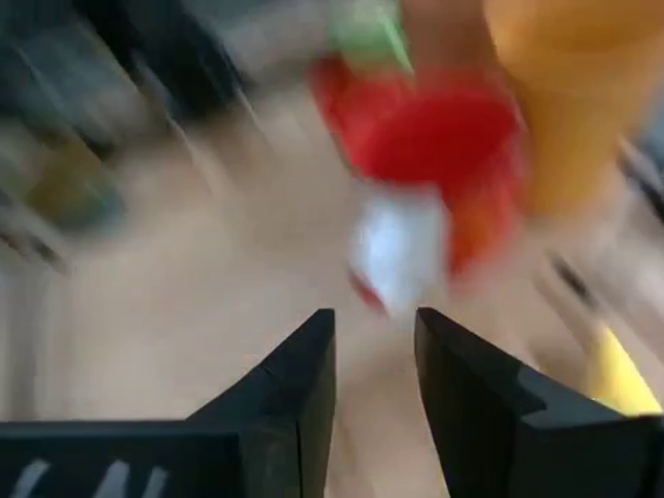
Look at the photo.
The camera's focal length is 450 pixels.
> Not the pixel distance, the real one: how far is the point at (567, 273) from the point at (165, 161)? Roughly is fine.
58cm.
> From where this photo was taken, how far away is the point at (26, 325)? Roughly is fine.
56cm.
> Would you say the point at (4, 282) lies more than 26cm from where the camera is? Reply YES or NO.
YES.
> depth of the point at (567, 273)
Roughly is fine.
43cm.
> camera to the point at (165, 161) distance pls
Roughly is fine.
70cm.
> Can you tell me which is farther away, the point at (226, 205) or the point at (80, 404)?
The point at (226, 205).
